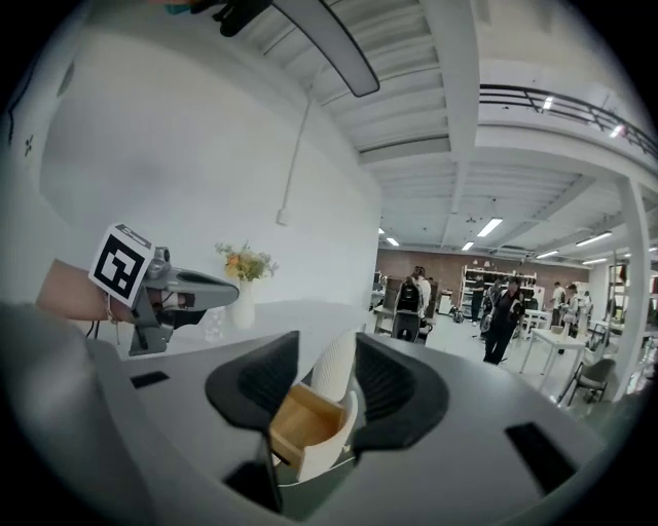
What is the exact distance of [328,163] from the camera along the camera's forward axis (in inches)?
54.48

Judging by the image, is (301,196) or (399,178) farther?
(399,178)

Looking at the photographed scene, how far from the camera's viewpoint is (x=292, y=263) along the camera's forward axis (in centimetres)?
116.5

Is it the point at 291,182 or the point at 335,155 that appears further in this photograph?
the point at 335,155

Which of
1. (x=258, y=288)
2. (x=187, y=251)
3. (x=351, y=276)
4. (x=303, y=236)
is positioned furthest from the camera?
(x=351, y=276)

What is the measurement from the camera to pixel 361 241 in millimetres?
2124

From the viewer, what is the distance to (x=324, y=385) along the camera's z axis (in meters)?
0.962

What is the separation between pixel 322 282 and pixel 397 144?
1.895 metres

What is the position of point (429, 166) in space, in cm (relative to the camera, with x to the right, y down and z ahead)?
(148.5, -136.9, 186.6)

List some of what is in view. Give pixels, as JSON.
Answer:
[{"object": "drawer", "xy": [303, 421]}]

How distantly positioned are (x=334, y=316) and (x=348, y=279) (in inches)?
37.21

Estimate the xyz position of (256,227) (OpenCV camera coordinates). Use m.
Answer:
(-0.444, -0.196, 0.896)

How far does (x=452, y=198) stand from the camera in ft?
7.380

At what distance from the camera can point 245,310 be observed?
60.0cm

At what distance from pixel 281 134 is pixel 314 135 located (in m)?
0.392

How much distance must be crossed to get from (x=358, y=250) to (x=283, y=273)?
122.9 centimetres

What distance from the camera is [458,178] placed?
1650 millimetres

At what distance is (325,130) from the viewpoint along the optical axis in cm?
128.6
